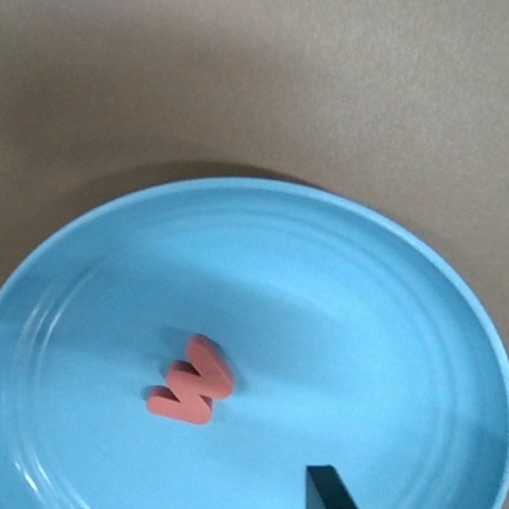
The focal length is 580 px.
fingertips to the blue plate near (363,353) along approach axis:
49 mm.
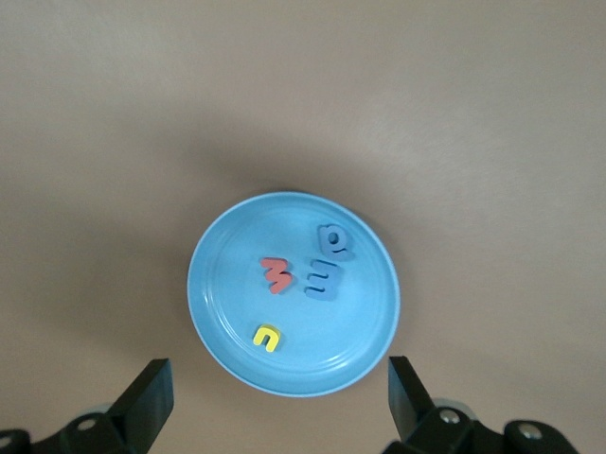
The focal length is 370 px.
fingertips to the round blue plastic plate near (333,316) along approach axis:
182 mm.
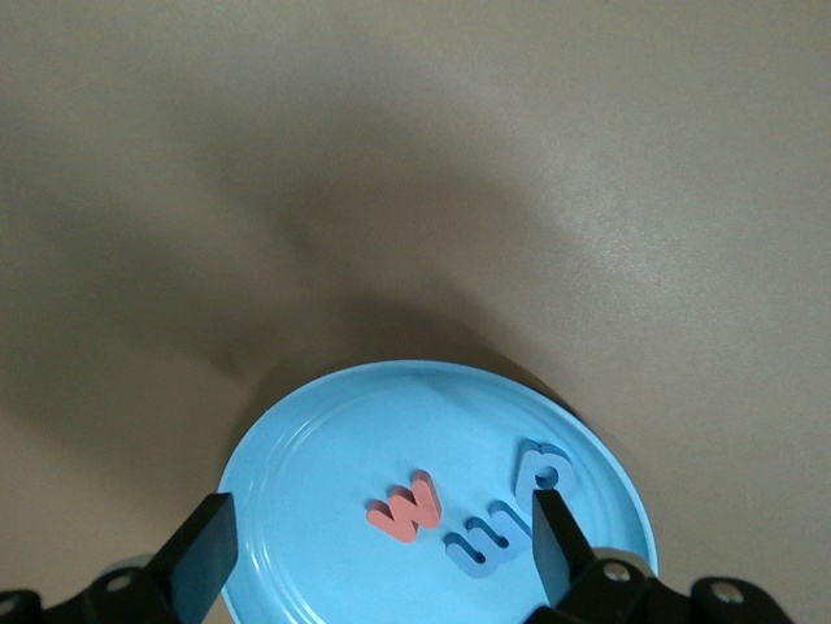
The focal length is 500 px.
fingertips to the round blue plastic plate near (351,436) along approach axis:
68 mm.
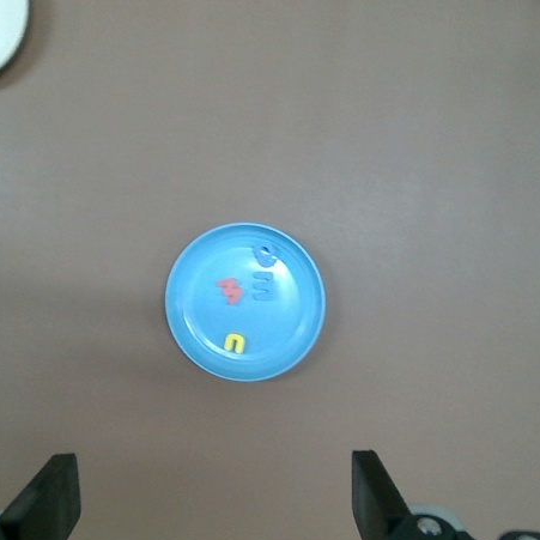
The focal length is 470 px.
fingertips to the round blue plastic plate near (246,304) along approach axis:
430 mm.
